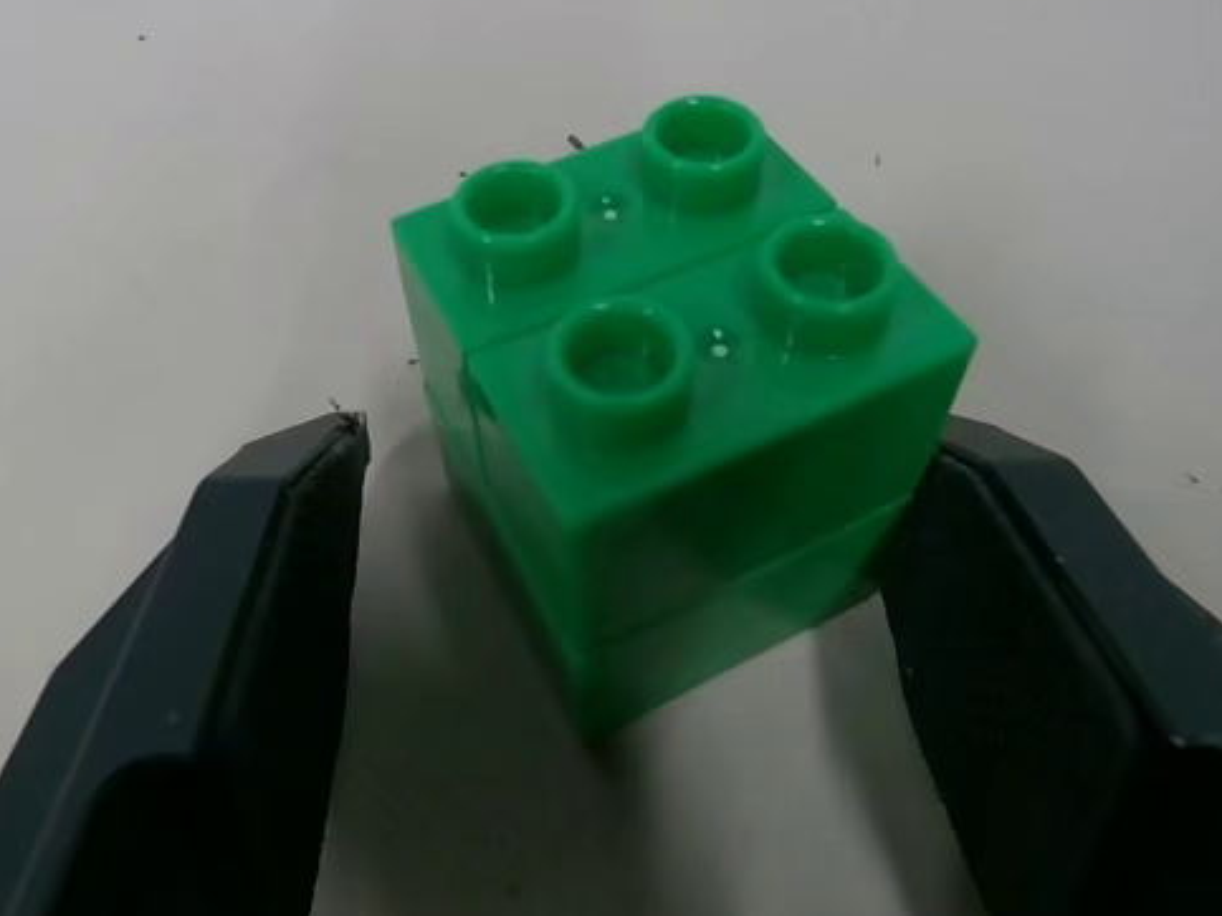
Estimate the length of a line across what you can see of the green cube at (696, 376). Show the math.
Actual size ≈ 4.8 cm
Endpoints: (582, 152), (820, 618)
Size in pixels = √((820 − 582)² + (618 − 152)²) = 523 px
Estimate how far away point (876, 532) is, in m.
0.085
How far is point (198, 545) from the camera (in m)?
0.072
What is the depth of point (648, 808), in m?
0.085
